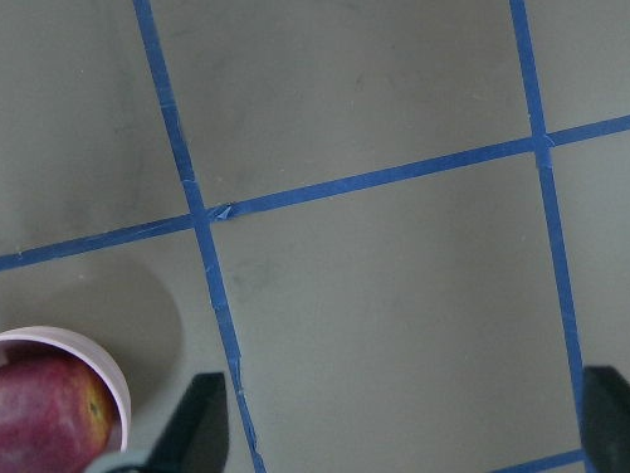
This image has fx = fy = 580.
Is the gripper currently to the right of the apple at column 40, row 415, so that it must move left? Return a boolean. true
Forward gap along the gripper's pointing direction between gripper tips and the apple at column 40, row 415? 170 millimetres
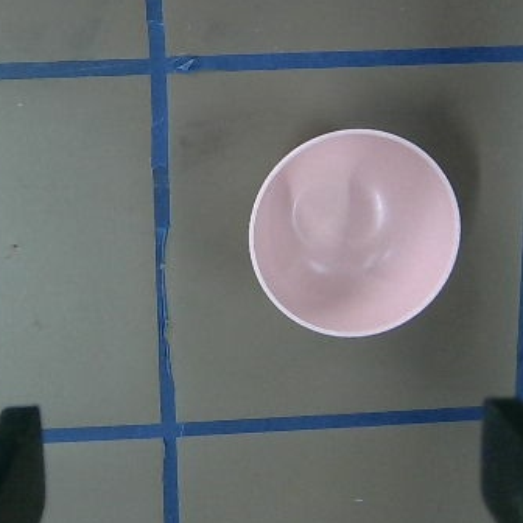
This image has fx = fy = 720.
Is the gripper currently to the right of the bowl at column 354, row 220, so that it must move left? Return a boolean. false
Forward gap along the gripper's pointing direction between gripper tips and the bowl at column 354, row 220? 294 millimetres
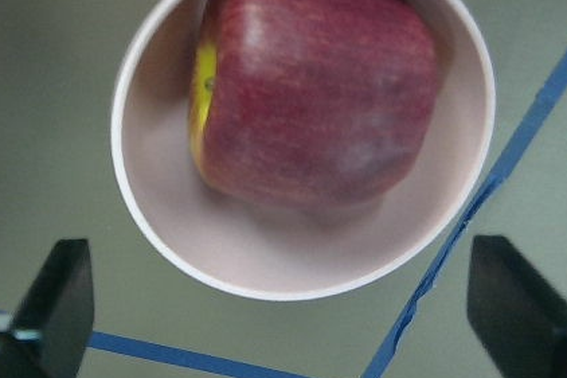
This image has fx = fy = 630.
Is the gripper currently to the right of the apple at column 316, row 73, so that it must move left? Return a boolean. false
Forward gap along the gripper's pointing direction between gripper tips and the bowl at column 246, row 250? 63 millimetres
